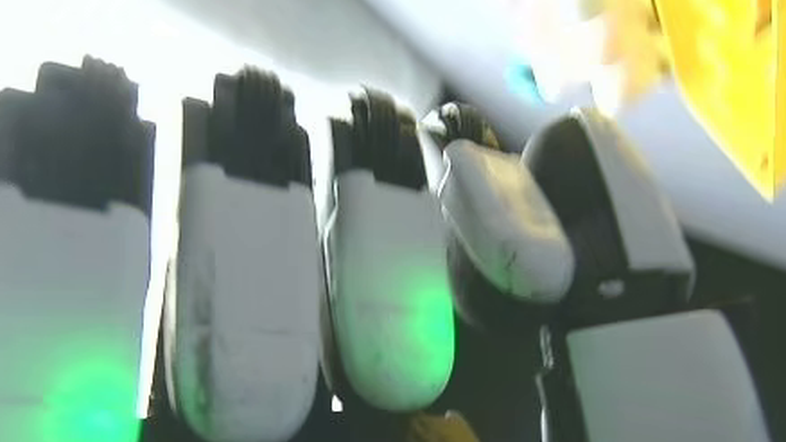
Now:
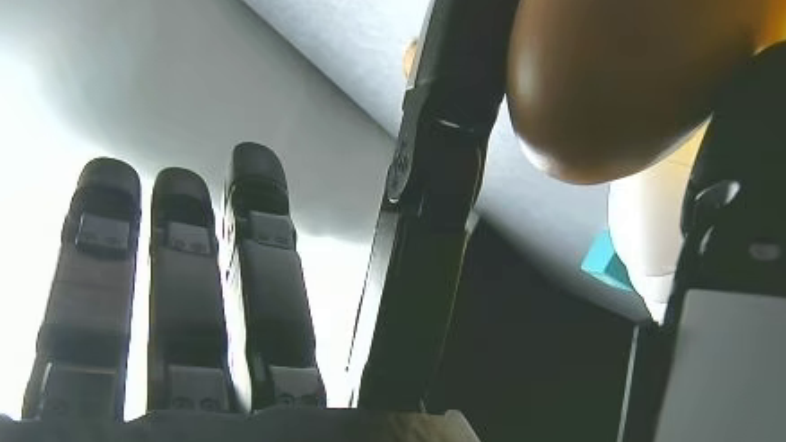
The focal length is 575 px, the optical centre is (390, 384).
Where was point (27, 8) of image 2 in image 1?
out of view
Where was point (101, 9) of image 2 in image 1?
out of view
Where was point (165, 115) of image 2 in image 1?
out of view
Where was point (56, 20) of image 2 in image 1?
out of view
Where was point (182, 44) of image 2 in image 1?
out of view
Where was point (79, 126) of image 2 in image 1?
out of view
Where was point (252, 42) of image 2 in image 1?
out of view
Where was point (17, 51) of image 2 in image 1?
out of view
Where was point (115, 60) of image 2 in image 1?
out of view
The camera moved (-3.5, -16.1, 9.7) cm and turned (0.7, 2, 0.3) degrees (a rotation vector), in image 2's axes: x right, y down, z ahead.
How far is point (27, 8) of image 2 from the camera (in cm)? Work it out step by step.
Match in image 1: out of view, so can't triangulate
Depth by eye ≈ 24.1 cm
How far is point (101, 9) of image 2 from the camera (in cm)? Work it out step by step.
Match in image 1: out of view, so can't triangulate
Depth by eye ≈ 25.9 cm
